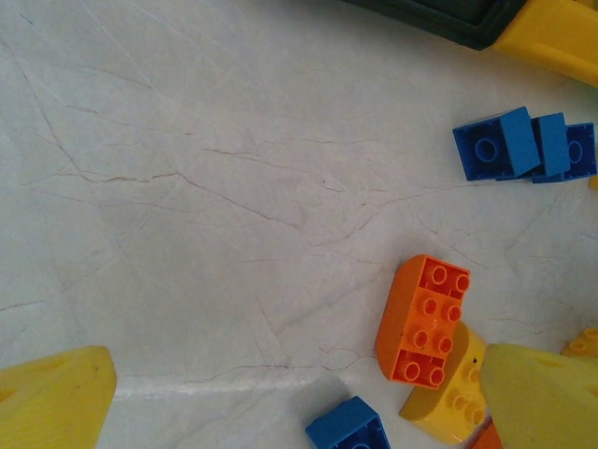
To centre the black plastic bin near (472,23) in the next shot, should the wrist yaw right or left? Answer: right
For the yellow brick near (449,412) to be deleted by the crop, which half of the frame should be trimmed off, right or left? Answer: right
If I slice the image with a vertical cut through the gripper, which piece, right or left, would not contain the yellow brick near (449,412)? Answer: left
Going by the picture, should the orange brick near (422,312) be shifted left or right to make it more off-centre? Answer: right
